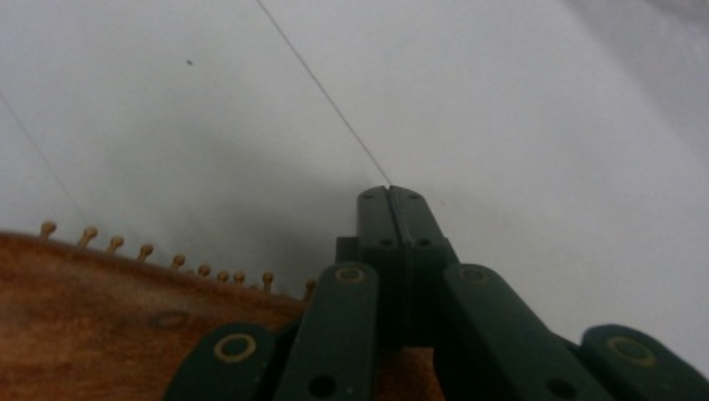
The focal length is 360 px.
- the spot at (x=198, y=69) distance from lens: 4.9 inches
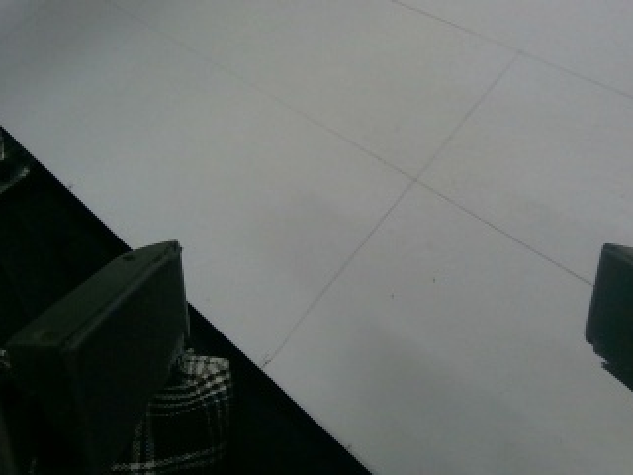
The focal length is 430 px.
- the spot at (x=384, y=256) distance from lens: 7.5 inches
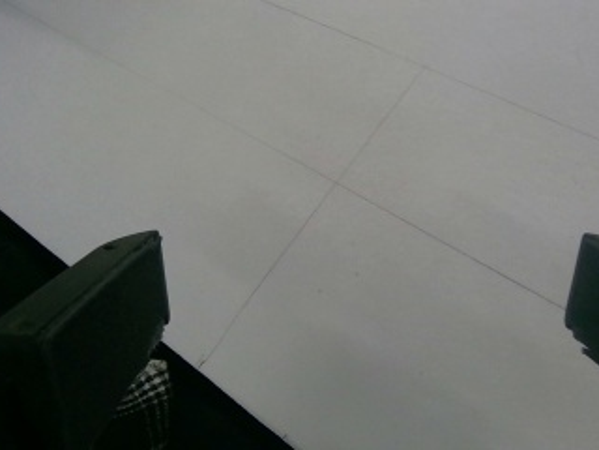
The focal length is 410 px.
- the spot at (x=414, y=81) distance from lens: 9.1 inches
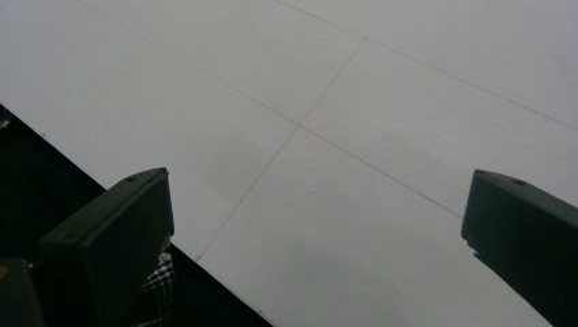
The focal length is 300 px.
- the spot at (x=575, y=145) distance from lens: 7.3 inches
